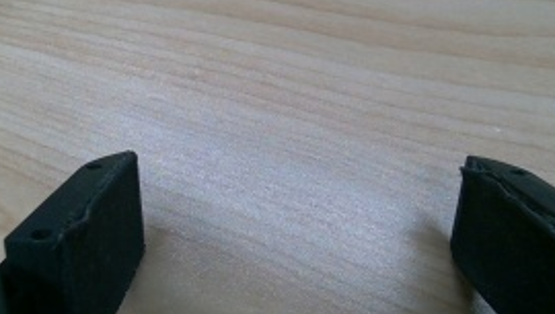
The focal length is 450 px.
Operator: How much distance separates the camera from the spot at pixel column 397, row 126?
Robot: 12.2 cm.
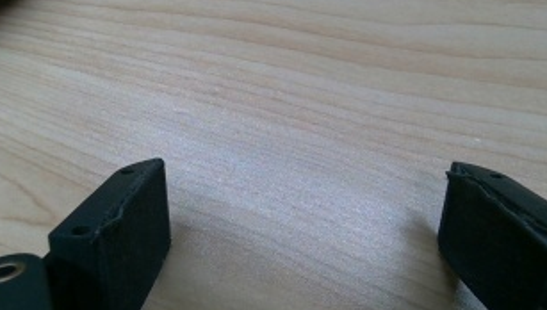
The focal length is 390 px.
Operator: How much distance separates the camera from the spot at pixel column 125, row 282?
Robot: 6.7 cm.
